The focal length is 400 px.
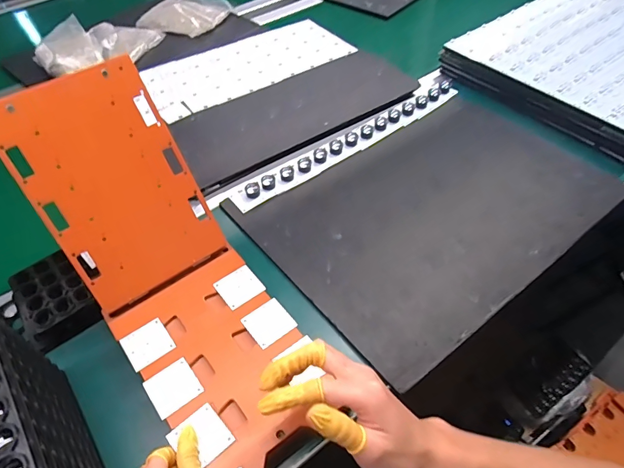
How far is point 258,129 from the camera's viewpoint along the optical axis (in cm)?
72.4

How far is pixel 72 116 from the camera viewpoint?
0.402m

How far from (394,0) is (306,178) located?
0.651m

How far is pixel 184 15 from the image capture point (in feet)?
3.029

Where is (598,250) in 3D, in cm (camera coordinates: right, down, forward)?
(76.8, 4.8, 114.7)

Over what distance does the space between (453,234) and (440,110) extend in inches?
11.73

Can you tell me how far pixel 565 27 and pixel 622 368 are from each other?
3.018 feet

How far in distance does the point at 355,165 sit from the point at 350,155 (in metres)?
0.019

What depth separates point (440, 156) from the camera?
64.5 centimetres

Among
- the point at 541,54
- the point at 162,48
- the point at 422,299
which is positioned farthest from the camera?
the point at 162,48

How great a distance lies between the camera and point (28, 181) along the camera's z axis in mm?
382

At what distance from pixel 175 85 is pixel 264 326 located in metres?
0.551

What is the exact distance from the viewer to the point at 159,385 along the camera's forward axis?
0.391m

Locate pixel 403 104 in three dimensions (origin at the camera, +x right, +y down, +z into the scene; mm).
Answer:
(157, -225, 736)

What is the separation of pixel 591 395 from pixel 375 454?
2.922 ft

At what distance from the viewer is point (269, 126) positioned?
72.6 centimetres

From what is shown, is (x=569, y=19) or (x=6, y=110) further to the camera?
(x=569, y=19)

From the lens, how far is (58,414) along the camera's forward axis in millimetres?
342

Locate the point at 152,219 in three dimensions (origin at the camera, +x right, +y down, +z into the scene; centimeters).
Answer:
(-18.3, -1.7, 44.8)

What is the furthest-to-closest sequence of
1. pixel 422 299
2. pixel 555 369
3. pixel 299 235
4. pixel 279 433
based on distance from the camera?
pixel 555 369 > pixel 299 235 > pixel 422 299 > pixel 279 433

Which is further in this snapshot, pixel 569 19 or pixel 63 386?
pixel 569 19

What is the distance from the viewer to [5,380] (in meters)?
0.276

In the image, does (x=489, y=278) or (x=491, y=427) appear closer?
(x=489, y=278)
